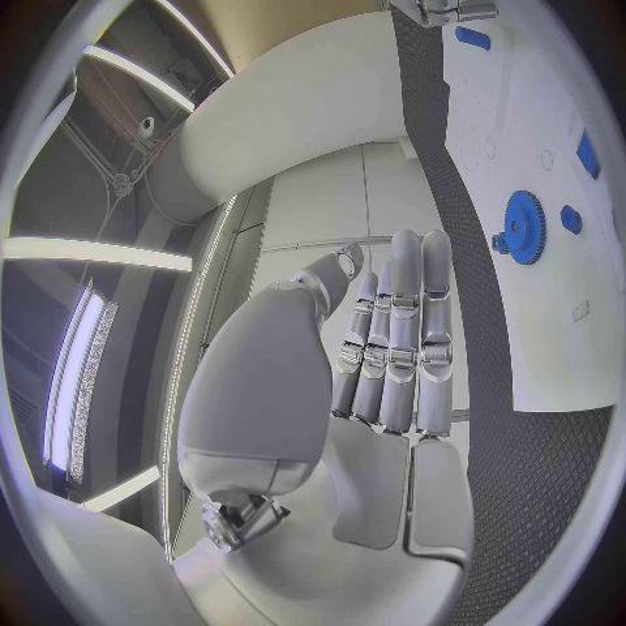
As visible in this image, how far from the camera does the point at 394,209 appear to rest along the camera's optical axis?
3.562 feet

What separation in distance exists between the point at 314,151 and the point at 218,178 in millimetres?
810

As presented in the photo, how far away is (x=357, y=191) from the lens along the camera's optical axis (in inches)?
48.26

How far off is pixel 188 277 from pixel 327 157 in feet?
5.189

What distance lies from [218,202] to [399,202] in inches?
61.30

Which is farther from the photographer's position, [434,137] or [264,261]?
[264,261]

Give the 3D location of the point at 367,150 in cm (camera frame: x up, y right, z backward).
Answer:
(118.3, 46.0, -130.6)

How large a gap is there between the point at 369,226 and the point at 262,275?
84.2 centimetres

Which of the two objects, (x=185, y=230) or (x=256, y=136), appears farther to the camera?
(x=185, y=230)

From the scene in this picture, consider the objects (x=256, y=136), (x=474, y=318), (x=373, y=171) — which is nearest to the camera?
(x=474, y=318)

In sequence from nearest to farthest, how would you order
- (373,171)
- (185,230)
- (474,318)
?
(474,318)
(373,171)
(185,230)

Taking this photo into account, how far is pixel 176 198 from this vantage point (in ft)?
4.133

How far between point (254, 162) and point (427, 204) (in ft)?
4.183

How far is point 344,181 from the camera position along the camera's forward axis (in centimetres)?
129.3

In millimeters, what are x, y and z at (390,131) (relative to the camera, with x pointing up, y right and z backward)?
(969, 491, -873)

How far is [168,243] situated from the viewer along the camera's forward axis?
147.8cm

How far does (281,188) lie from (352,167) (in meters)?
0.699

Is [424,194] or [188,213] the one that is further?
[188,213]

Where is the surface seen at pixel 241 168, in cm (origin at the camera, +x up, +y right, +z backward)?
(91.1, -57.8, -114.3)

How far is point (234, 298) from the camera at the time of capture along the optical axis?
160.0cm

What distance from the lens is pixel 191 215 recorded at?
147.6cm

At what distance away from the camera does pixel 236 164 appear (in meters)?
1.109

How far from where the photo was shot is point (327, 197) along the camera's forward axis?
130.6 centimetres
